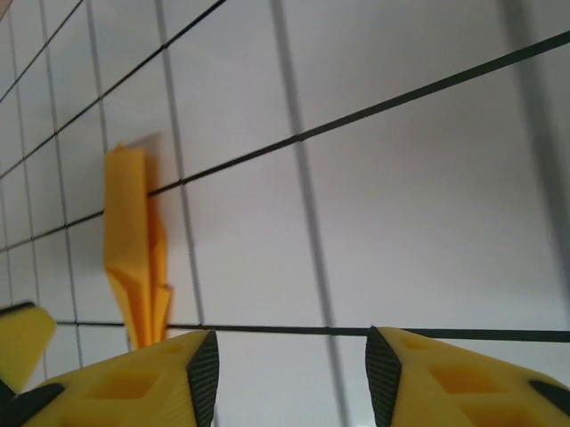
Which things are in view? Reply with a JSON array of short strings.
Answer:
["pale surface with dark grid lines", "orange folded-looking item", "yellow-orange and black gripper fingers", "yellow and black piece at the left edge"]
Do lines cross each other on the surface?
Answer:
Yes, they do.
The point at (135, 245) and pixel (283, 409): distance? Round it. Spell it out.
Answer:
Six inches.
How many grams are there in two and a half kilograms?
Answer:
There are 2,500 grams in two and a half kilograms.
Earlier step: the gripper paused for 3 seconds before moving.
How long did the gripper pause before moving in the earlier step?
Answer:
The gripper paused for 3 seconds.
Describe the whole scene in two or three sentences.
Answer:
A pale surface marked with a grid of dark lines fills most of the view. A folded-looking orange item lies on it towards the left. Yellow-orange and black gripper parts show along the bottom edge, with another yellow and black piece at the left edge.
